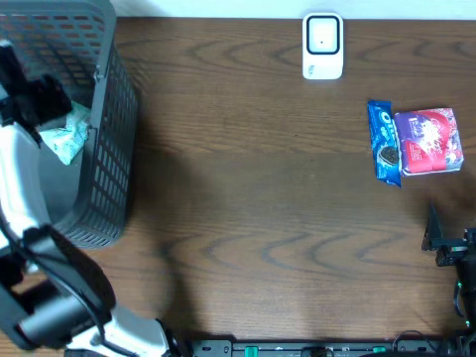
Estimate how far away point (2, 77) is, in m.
0.606
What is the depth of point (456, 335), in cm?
71.1
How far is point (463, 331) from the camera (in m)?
0.712
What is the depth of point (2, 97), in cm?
58.4
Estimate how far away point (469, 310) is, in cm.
67.4
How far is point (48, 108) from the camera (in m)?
0.716
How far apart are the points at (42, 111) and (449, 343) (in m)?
0.737
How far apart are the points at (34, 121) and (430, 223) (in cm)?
59.6
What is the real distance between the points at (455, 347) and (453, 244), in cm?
16.0
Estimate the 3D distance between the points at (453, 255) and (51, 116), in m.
0.668
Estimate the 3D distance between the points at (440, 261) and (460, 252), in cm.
4.1
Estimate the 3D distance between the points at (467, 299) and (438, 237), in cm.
10.1
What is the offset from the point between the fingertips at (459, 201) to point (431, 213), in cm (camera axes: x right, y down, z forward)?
-5.3, 1.8, -2.2
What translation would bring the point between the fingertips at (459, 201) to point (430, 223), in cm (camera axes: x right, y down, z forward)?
-5.9, 3.3, -3.7
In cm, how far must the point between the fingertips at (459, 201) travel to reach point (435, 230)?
8.5
